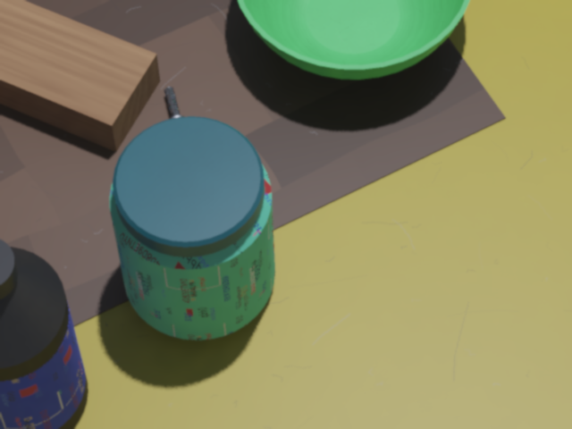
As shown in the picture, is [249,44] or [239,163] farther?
[249,44]

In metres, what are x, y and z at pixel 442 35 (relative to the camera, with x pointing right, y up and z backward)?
(0.090, 0.103, -1.116)

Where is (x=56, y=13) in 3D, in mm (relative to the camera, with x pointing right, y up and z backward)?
(-136, 119, -1156)

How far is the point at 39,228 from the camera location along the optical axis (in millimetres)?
1117

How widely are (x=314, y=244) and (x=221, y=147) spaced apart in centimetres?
12.0

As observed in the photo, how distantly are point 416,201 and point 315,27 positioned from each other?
0.13m

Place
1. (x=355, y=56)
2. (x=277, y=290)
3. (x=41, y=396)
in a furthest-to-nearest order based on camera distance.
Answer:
1. (x=355, y=56)
2. (x=277, y=290)
3. (x=41, y=396)

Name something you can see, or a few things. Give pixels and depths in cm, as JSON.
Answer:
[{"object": "jar", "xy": [194, 227], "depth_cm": 99.1}]

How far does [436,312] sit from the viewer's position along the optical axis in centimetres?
108.8

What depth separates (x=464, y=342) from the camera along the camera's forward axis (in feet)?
3.54

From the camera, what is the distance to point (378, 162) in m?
1.14

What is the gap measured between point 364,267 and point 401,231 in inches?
1.26

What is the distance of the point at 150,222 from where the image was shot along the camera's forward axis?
0.99 meters

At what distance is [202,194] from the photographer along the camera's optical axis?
3.283 ft

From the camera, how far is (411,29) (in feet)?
3.85

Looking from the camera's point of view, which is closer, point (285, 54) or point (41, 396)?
point (41, 396)

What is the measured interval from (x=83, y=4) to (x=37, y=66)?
74 millimetres

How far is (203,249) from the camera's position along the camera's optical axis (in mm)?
992
